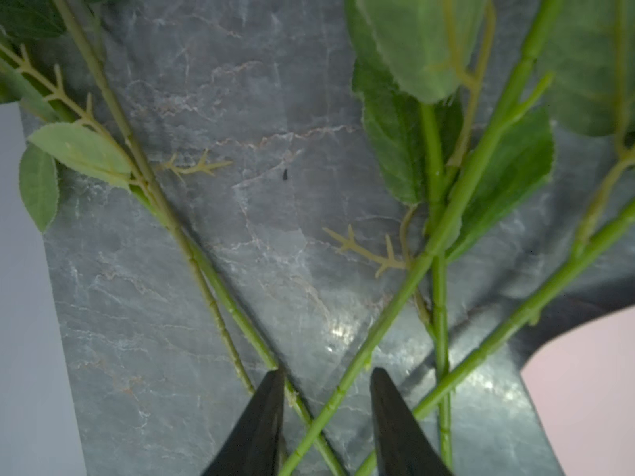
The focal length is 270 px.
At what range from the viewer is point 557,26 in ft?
0.24

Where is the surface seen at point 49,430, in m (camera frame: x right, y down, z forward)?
(-0.225, 0.151, 0.229)

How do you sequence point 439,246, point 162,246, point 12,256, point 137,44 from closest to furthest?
1. point 439,246
2. point 137,44
3. point 162,246
4. point 12,256

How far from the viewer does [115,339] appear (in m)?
0.17

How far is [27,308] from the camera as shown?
0.19m

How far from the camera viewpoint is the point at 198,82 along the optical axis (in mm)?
109

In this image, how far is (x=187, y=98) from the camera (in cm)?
11.3

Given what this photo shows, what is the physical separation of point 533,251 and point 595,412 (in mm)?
64

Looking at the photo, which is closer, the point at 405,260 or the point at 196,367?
the point at 405,260

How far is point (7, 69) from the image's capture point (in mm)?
120

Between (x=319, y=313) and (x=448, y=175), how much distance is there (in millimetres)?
76

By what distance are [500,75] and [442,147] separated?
0.03m

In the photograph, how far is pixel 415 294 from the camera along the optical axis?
107 millimetres

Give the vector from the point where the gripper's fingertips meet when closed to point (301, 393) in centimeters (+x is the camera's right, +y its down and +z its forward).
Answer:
(-0.9, 2.6, 4.6)

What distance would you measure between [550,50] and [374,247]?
76mm

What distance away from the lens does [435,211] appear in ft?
0.29

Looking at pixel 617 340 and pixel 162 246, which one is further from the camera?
pixel 162 246

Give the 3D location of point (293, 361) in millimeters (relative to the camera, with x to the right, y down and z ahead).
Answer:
(-12, 59, 136)

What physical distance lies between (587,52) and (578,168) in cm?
3.0

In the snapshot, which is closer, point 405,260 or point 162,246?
point 405,260

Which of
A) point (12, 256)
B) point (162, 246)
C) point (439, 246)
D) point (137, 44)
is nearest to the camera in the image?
point (439, 246)

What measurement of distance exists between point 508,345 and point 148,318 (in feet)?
0.60

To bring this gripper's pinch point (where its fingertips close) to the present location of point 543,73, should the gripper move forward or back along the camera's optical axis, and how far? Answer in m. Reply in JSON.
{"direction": "back", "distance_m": 0.018}

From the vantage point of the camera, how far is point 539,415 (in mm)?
105

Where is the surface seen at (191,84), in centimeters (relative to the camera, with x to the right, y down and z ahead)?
(-5.2, -6.0, 11.1)

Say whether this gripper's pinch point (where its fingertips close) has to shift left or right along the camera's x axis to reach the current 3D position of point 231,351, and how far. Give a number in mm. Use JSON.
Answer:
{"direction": "left", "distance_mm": 46}

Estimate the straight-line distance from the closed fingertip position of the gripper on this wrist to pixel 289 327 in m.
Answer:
0.04
